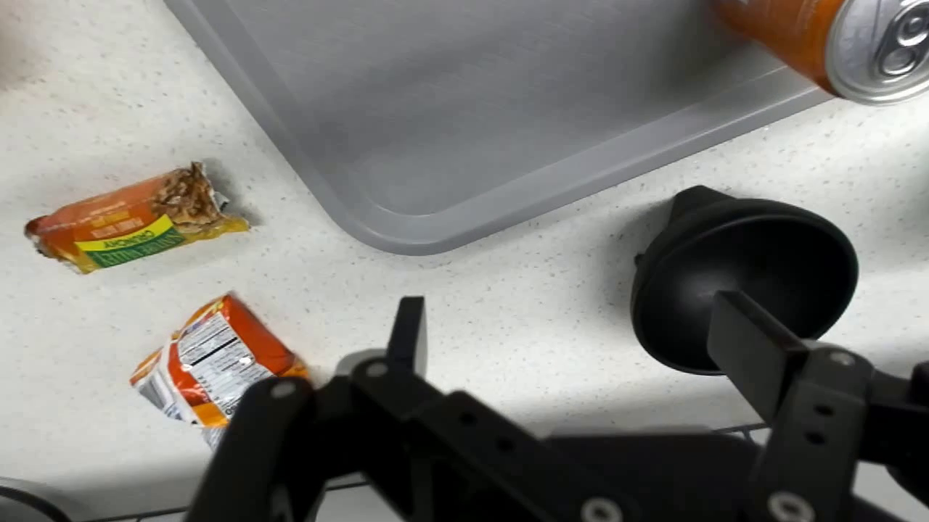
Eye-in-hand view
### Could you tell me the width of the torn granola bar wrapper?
Approximately 4.3 centimeters.

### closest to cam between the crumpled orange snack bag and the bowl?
Closer: the bowl

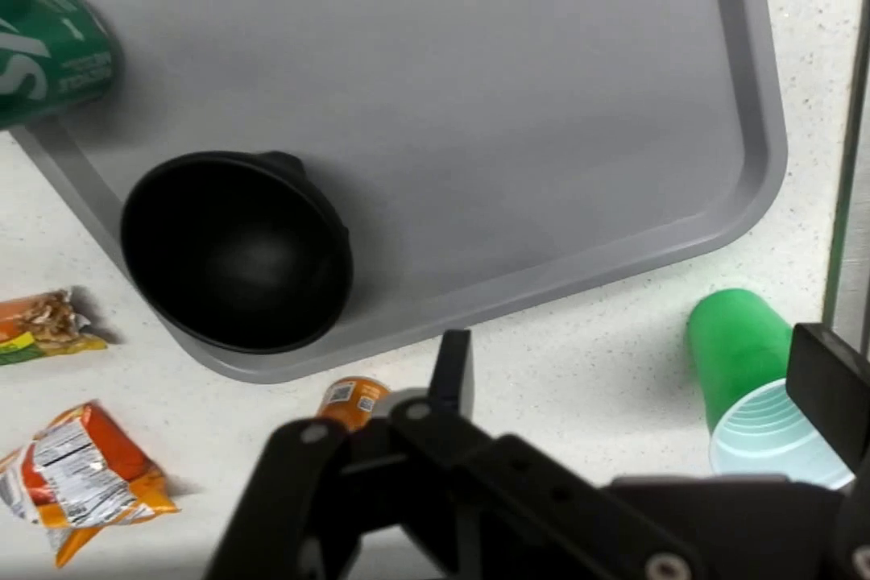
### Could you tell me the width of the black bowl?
Approximately 12.2 centimeters.

